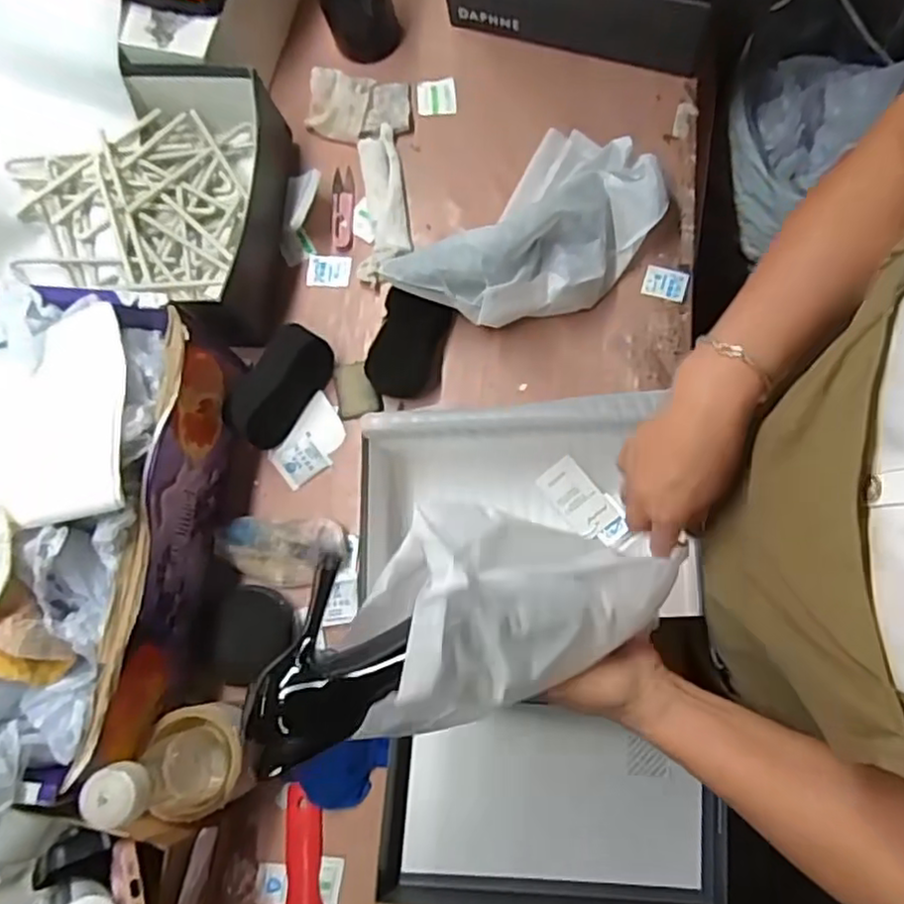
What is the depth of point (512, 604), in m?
0.349
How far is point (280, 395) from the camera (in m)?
0.642
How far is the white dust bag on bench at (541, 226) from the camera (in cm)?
68.4
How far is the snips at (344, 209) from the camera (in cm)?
74.2
